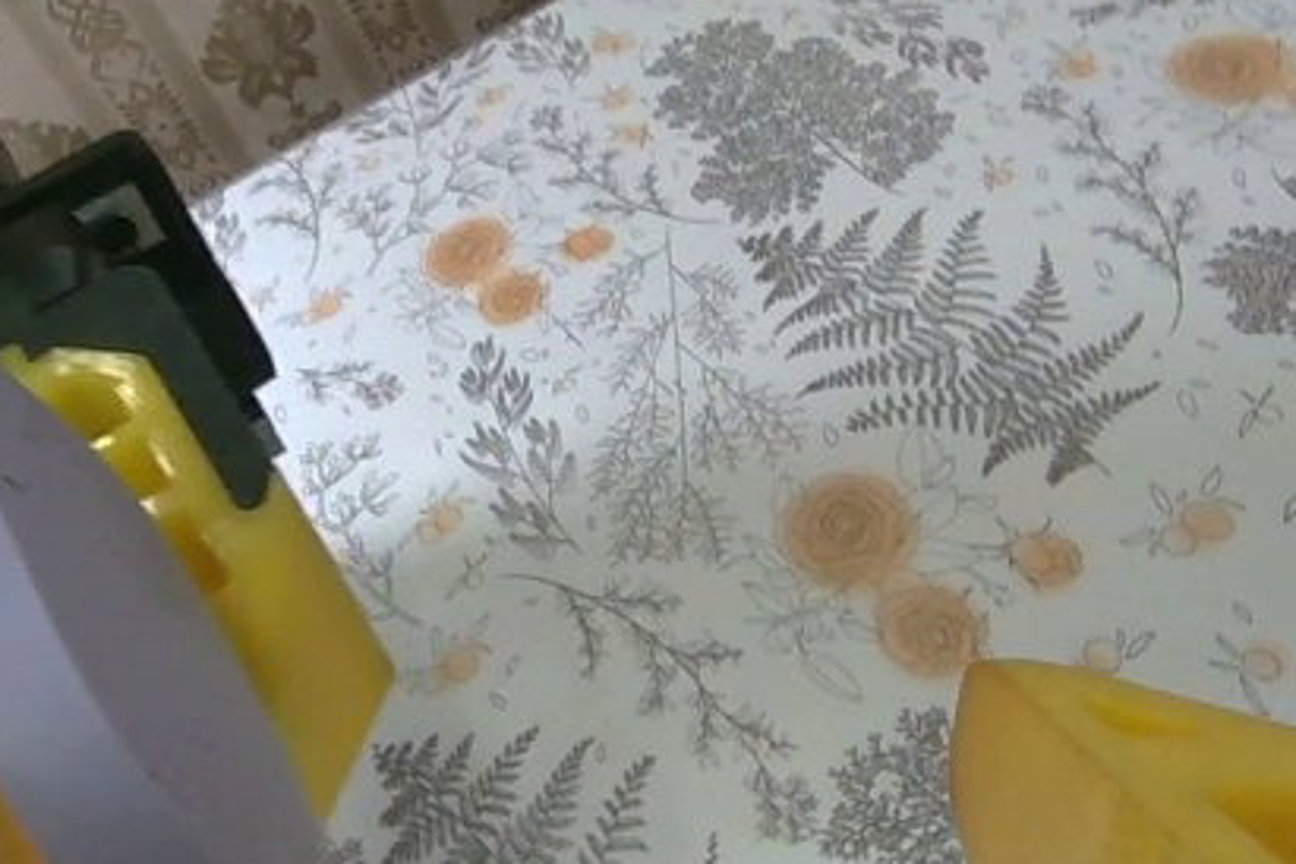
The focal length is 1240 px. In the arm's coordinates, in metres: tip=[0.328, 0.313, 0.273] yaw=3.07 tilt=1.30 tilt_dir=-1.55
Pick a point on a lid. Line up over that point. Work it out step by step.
Lid: at (80, 670)
Going straight down, the gripper lands: below the image
Gap right in the image ≈ -0.020 m
Gap up in the image ≈ -0.005 m (measured in the arm's xy plane; from this camera angle, the point appears above the landing spot)
Image right, in the arm's axes = (cos(yaw), sin(yaw)) = (cos(3.07), sin(3.07)) = (-0.997, 0.072)
Image up, in the arm's axes = (-sin(yaw), cos(yaw)) = (-0.072, -0.997)
Move = gap right × image right + gap up × image up = -0.020 × (-0.997, 0.072) + (-0.005) × (-0.072, -0.997) = (0.020, 0.004) m
New position = tip + move = (0.328, 0.313) + (0.020, 0.004) = (0.348, 0.317) m
Length of the move = √(0.020² + 0.004²) = 0.02040 m
Already lined up (within 0.02 m)? 0.02040 ≥ 0.02, so no
